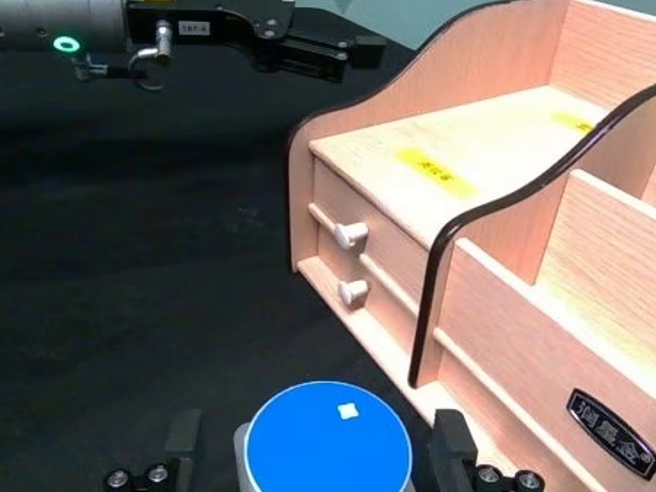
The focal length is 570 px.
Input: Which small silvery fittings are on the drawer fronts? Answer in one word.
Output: Knobs
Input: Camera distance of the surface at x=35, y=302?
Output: About 31.4 centimeters.
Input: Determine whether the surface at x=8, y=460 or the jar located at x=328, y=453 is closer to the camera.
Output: The jar located at x=328, y=453.
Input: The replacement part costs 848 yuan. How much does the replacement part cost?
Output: 848 yuan
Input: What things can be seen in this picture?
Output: A wooden desk organizer, a round blue-topped object, part of a robot arm, gripper fingers and a dark surface.
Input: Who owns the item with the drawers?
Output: The photo can't tell.
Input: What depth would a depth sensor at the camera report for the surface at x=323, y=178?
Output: About 29.6 centimeters.
